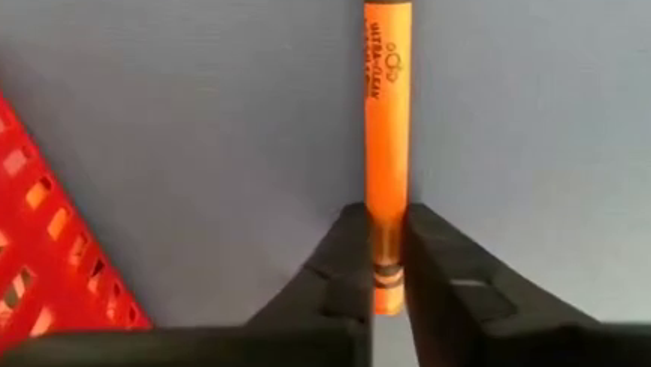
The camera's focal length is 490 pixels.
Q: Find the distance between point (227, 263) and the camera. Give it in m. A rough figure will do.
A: 0.11 m
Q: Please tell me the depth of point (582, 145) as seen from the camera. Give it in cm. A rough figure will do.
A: 10 cm
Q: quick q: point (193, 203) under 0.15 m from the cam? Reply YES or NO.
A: YES
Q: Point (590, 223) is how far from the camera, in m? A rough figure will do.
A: 0.11 m
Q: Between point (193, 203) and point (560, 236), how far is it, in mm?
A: 82 mm
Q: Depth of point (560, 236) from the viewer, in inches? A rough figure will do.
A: 4 in
